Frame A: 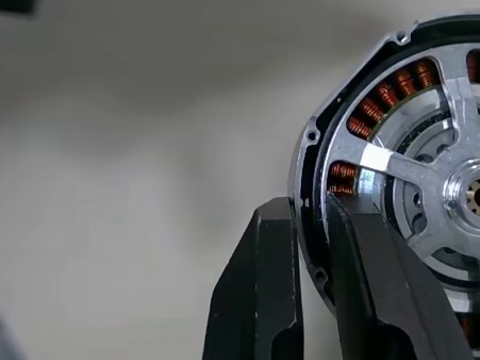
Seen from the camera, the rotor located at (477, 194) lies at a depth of 9.7 cm.
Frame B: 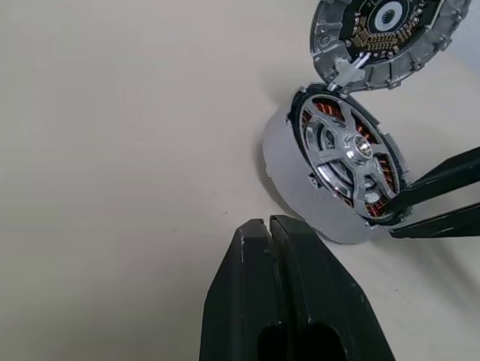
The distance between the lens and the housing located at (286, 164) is 18.2 cm.
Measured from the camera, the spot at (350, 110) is 22.1 cm away.
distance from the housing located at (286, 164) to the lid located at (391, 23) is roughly 9.8 cm
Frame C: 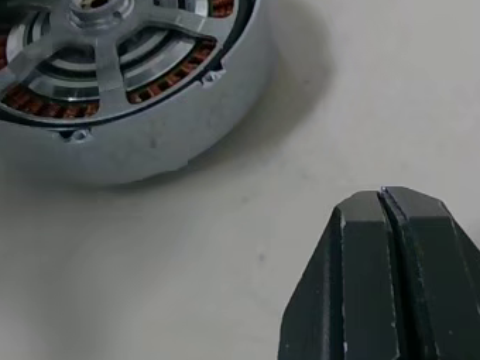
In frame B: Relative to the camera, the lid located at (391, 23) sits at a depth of 19.3 cm.
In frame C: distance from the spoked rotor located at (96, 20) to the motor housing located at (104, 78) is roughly 2.0 cm
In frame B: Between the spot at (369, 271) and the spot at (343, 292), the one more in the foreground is the spot at (343, 292).
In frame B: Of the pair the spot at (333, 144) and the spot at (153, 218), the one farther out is the spot at (333, 144).
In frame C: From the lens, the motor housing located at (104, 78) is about 15.1 cm away.
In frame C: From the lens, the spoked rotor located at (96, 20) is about 15.9 cm away.
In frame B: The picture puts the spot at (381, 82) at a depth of 21.6 cm.
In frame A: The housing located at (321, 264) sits 10.3 cm from the camera.
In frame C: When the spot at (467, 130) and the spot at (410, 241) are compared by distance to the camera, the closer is the spot at (410, 241).
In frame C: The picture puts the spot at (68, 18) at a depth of 16.2 cm.
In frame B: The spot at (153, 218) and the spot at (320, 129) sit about 10.8 cm from each other.
